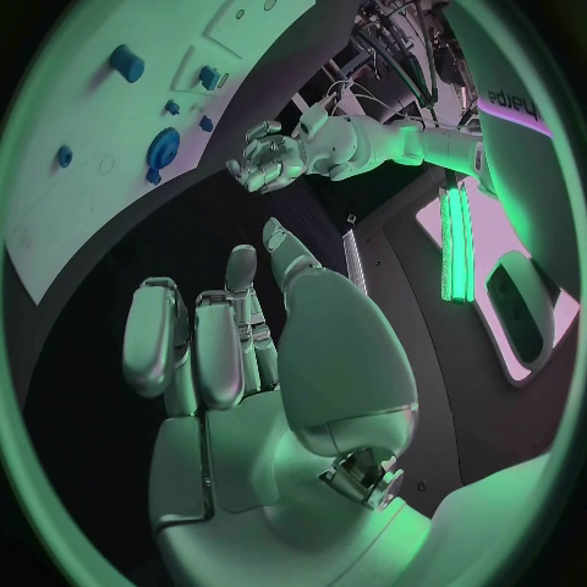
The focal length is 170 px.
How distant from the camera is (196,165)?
1.066 feet

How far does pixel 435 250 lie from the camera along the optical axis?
135.5cm

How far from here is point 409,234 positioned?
1763 millimetres

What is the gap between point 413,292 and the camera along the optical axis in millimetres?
1394

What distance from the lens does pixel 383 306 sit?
162.6 centimetres

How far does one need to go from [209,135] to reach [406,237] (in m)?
2.293

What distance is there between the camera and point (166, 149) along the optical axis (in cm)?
17.0

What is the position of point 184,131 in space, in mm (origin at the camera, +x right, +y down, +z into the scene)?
(-179, -223, 195)

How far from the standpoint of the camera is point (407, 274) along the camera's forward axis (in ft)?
5.073

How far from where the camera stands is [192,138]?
23.2 centimetres

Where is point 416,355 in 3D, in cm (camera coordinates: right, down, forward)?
(108.0, 41.9, 111.3)

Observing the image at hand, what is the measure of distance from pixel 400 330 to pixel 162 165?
69.49 inches

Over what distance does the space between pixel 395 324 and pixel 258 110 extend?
168.4cm

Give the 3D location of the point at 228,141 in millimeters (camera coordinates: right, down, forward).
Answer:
(-179, -360, 387)

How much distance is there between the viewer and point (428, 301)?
4.010 feet
